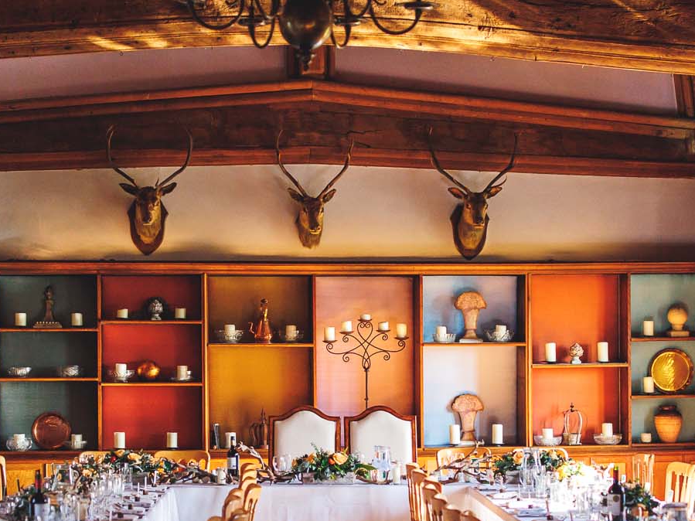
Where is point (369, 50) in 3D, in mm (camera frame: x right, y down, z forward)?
(184, -1780, 9839)

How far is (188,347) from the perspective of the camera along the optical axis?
33.7 feet

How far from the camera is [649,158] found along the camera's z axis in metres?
10.6

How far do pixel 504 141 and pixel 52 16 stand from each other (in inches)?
205

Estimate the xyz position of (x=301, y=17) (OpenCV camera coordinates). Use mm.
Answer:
(-177, -933, 4460)

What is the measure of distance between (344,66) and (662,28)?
13.0ft

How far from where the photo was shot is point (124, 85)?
10023mm

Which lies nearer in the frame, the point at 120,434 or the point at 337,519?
the point at 337,519

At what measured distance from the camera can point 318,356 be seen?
33.6 feet

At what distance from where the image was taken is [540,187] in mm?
10491

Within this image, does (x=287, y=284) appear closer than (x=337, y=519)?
No

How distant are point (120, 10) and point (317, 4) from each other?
196 centimetres

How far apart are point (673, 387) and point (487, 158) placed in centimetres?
270

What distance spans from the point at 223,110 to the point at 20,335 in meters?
2.74

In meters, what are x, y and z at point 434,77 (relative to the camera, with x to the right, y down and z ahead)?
(0.77, -1.59, 10.08)

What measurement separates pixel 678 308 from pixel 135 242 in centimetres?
497

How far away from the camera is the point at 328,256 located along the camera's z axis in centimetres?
1033

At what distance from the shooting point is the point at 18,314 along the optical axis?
1008 centimetres

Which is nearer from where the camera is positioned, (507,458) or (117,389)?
(507,458)

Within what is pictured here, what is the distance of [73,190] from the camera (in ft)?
33.5

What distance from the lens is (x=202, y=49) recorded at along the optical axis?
991 cm
